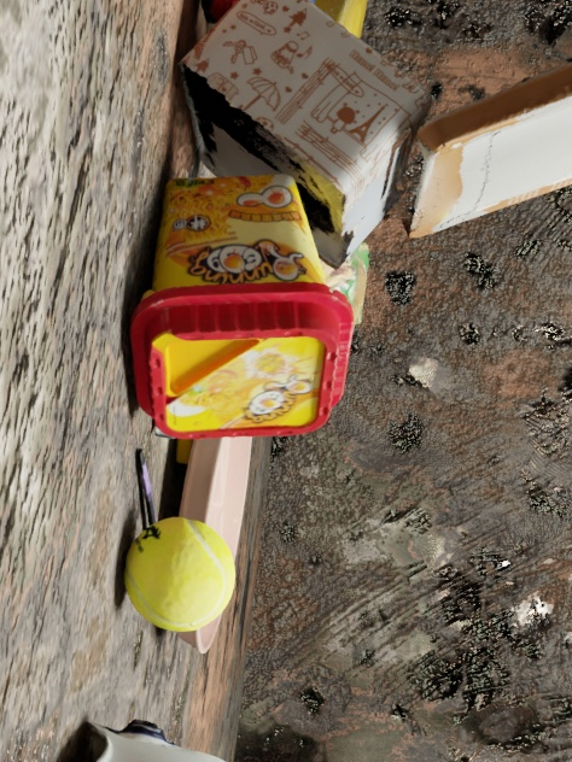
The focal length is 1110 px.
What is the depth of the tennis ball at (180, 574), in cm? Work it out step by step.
Edges: (180, 517), (180, 632)
True size ≈ 6.7 cm
Size in pixels = 632 - 517 = 115 px
Distance from the camera = focal length × true size / size in pixels = 1110 × 6.7 / 115 = 64.7 cm
